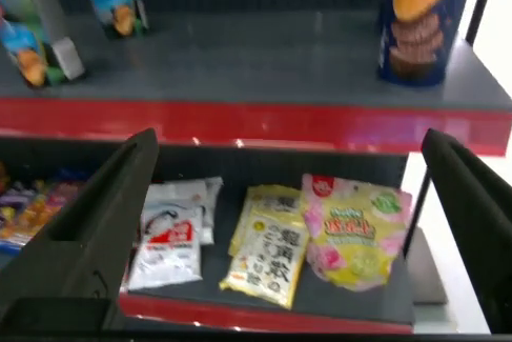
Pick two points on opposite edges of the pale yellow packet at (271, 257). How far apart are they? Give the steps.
True span: about 12.1 cm
Endpoints: (239, 248), (300, 266)
Apparent span = sqrt((300 - 239)^2 + (266 - 248)^2) = 64 px
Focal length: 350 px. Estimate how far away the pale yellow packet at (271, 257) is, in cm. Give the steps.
Distance = focal length * true span / apparent span = 350 * 12.1 / 64 = 66.2 cm
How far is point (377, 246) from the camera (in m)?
0.561
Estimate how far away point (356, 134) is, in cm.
31.8
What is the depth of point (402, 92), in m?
0.324
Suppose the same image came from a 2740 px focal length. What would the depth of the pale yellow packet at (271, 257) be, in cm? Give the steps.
Distance = focal length * true span / apparent span = 2740 * 12.1 / 64 = 518.0 cm
